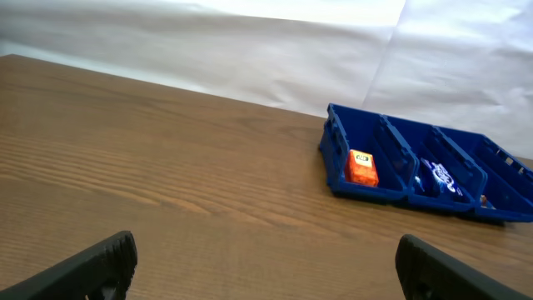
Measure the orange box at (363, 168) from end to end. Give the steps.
Actual size ≈ 4.3 cm
Opposite edges: (345, 164), (376, 171)
Size in the image = √((376 − 345)² + (171 − 164)²) = 32 px
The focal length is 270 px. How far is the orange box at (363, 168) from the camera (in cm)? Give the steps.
Depth = focal length × actual size ÷ size in the image = 270 × 4.3 ÷ 32 = 36.3 cm
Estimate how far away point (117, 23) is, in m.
0.56
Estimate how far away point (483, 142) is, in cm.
47.1
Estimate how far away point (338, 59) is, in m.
0.54
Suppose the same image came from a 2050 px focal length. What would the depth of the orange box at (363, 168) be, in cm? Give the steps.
Depth = focal length × actual size ÷ size in the image = 2050 × 4.3 ÷ 32 = 275.5 cm
